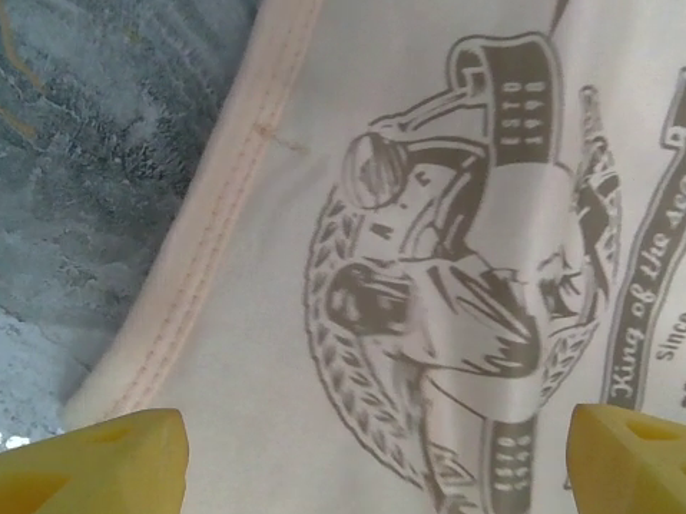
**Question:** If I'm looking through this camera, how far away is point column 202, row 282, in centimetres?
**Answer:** 13.2 centimetres

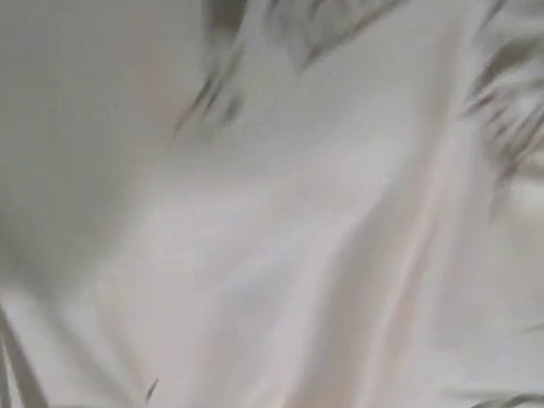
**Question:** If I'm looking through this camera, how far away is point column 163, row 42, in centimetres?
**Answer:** 13.5 centimetres

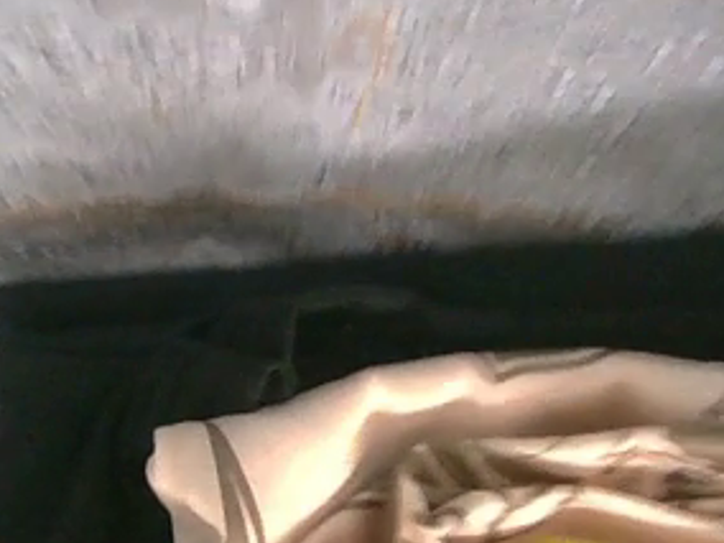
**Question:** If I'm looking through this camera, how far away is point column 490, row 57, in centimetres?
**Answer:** 18.4 centimetres

